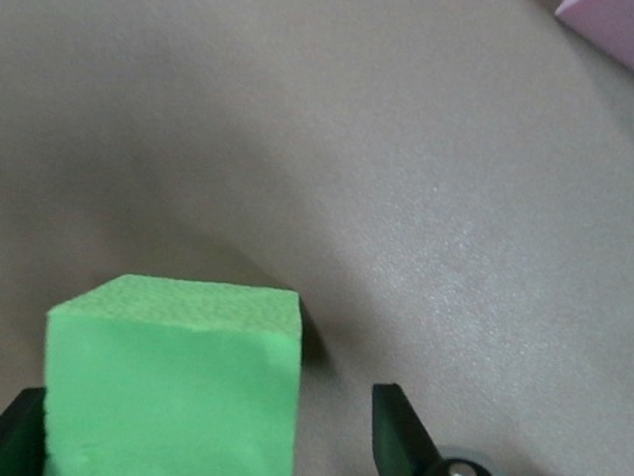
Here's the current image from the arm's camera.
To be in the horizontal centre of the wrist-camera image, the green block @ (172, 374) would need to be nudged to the right.
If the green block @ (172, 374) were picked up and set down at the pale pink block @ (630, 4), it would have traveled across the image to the right.
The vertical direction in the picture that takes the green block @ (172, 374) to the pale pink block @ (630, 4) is up.
